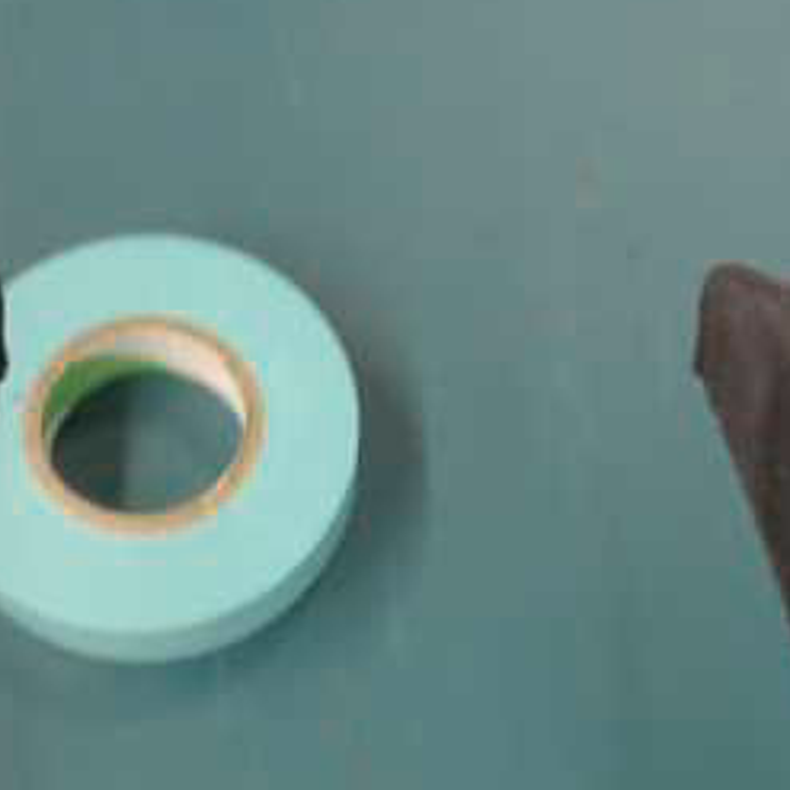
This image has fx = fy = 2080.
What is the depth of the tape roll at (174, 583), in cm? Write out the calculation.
True size ≈ 5.4 cm
Edge pixels: (118, 659), (213, 244)
Size in pixels = sqrt((213 - 118)^2 + (659 - 244)^2) = 426 px
Depth = focal length * true size / size in pixels = 2080 * 5.4 / 426 = 26.4 cm
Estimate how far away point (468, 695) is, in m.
0.25
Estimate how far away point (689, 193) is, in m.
0.28
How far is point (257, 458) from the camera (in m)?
0.25
